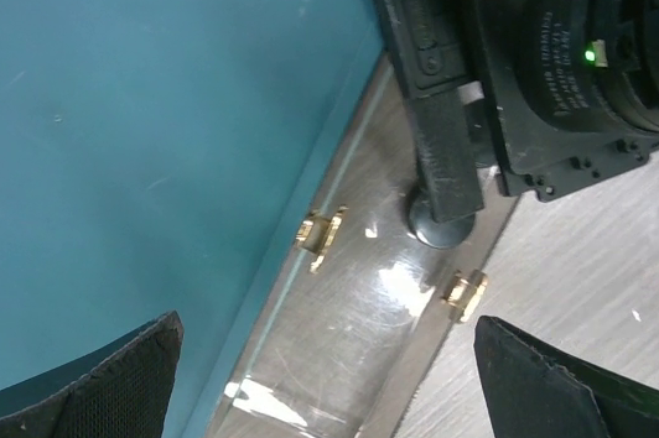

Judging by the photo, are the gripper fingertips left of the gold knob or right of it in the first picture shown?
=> left
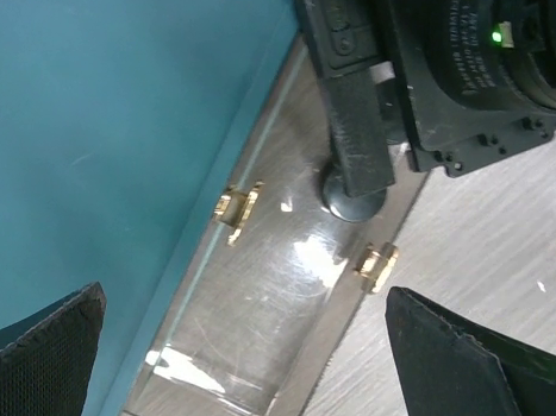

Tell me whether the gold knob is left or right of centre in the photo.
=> right
